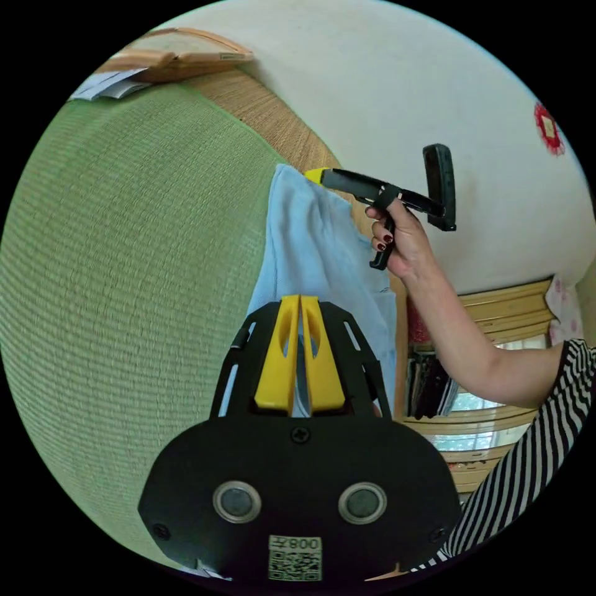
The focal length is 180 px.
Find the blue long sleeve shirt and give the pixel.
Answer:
(314,248)

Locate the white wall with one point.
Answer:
[404, 81]

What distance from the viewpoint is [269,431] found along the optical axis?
0.048 meters

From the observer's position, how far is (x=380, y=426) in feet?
0.156

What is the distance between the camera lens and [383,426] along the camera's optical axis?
0.048m

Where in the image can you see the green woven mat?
[136,248]

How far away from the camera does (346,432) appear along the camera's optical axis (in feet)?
0.155

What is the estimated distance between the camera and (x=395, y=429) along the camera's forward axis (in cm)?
4.6

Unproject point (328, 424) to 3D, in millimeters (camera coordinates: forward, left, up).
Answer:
(50, -9, -40)

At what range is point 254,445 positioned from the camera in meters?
0.044

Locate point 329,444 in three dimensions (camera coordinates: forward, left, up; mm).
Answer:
(45, -9, -44)

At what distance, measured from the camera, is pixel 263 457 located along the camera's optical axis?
41 millimetres

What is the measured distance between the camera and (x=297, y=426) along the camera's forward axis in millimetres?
49
